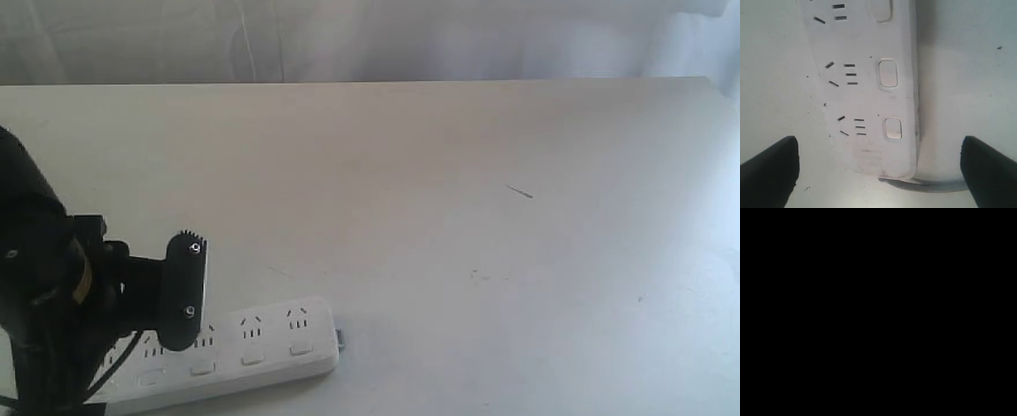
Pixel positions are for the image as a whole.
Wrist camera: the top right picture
- So how far away from us is the power strip at [865, 86] in this picture? Say it as you would aloud.
- fourteen centimetres
- What's the camera's distance to pixel [945, 14]? Say it as you would aloud.
- fourteen centimetres
- Is pixel [973, 34] more remote from the camera than pixel [945, 202]? Write 1 for yes and 0 for no.
- 0
- What depth would a depth sensor at the camera report for pixel [993, 133]? Say it as you would aloud.
- sixteen centimetres
- Tell me the distance between the camera and pixel [795, 41]. Say it as you would aloud.
- eighteen centimetres
- What's the range from the camera to pixel [893, 110]? Say it as you would aloud.
- fourteen centimetres
